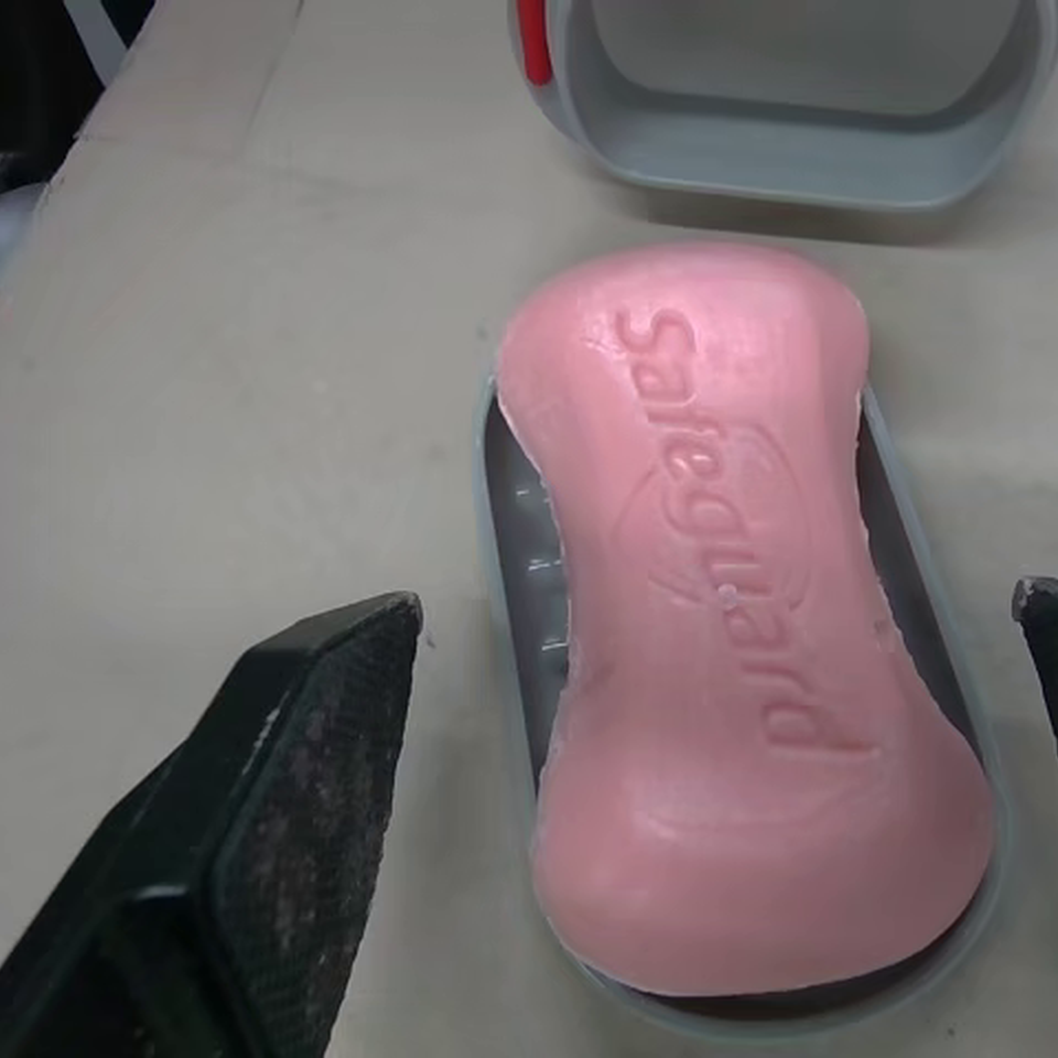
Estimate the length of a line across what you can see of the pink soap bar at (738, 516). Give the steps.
Physical size: about 8.4 cm
Edge pixels: (718, 245), (773, 990)
Size in pixels = sqrt((773 - 718)^2 + (990 - 245)^2) = 747 px
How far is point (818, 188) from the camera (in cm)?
13.7
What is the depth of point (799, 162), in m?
0.14
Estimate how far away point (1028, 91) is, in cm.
12.5
